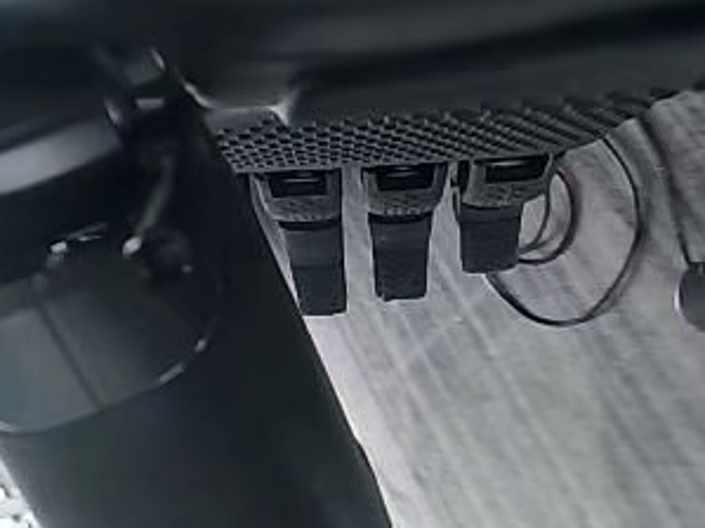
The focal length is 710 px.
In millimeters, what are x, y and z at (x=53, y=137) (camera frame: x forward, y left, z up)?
(63, 27, 11)

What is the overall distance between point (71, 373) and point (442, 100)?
44mm

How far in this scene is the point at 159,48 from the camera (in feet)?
0.204

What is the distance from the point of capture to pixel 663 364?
658 millimetres

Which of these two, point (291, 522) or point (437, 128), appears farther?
point (437, 128)

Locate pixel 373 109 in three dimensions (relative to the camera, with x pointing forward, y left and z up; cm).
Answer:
(7.2, -0.2, 1.5)

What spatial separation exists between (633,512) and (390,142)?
68.6cm

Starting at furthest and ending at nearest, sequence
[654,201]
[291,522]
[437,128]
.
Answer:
[654,201]
[437,128]
[291,522]

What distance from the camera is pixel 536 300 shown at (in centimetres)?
74.1

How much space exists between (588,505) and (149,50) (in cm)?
75.2

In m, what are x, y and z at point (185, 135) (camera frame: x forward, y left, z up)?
(0.070, 0.016, 0.012)

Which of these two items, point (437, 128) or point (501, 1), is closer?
point (501, 1)

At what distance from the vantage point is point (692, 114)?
0.619 metres

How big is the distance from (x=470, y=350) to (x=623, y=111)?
0.705 m

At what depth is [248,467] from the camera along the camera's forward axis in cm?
7.6

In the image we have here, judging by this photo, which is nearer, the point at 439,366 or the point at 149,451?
the point at 149,451

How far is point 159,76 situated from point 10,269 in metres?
0.022

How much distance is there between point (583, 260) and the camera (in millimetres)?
703

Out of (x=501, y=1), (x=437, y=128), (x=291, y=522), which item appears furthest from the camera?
(x=437, y=128)

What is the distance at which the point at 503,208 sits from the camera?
17.4 centimetres

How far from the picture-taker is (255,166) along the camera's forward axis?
0.116 metres

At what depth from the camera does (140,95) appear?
2.60 inches

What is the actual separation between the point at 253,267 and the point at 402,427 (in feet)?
2.646
